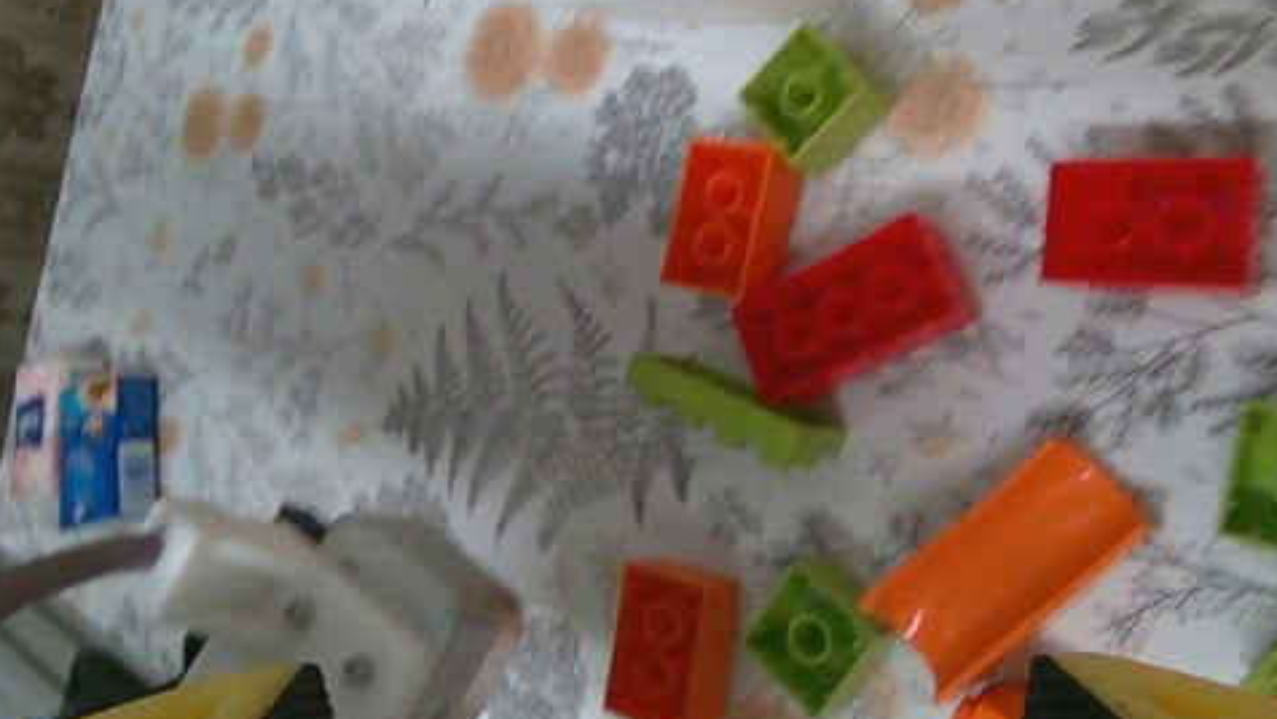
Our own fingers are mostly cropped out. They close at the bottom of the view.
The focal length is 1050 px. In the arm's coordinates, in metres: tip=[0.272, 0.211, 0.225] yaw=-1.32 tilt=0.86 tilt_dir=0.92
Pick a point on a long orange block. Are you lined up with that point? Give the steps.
Long orange block: at (1004, 567)
Where the gripper would land if lowered vertically: (1164, 578)
Gap right in the image ≈ -0.033 m
Gap up in the image ≈ 0.003 m
Image right, in the arm's axes = (cos(yaw), sin(yaw)) = (cos(-1.32), sin(-1.32)) = (0.248, -0.969)
Image up, in the arm's axes = (-sin(yaw), cos(yaw)) = (0.969, 0.248)
Move = gap right × image right + gap up × image up = -0.033 × (0.248, -0.969) + 0.003 × (0.969, 0.248) = (-0.005, 0.033) m
New position = tip + move = (0.272, 0.211) + (-0.005, 0.033) = (0.267, 0.244) m
Distance to move = √((-0.005)² + 0.033²) = 0.033 m
Lined up (within 0.02 m)? 0.033 ≥ 0.02, so no
